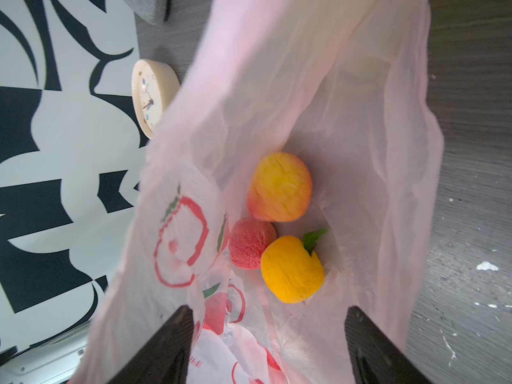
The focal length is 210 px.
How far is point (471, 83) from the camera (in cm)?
13.8
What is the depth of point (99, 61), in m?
0.45
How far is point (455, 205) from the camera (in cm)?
15.7
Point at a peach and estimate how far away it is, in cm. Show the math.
Pixel: (280, 186)
Edge pixels: (274, 222), (288, 153)
Apparent size = √((288 - 274)² + (222 - 153)²) = 70 px
True size ≈ 6.4 cm
Distance = focal length · true size / apparent size = 210 · 6.4 / 70 = 19.2 cm
